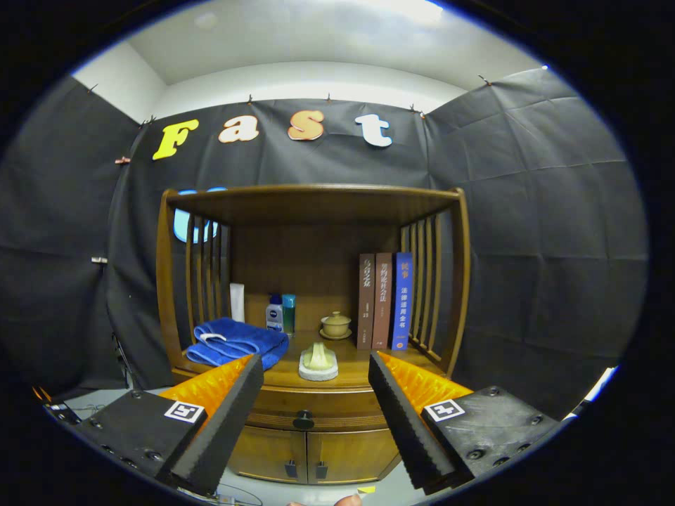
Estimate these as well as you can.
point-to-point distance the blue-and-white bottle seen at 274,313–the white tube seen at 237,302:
11.3 centimetres.
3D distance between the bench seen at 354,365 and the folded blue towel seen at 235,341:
25.6 centimetres.
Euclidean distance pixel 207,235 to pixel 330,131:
99.2 centimetres.
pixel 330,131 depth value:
113.1 centimetres.
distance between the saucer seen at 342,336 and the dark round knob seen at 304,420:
31.3 centimetres.
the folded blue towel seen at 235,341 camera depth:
40.2 centimetres.
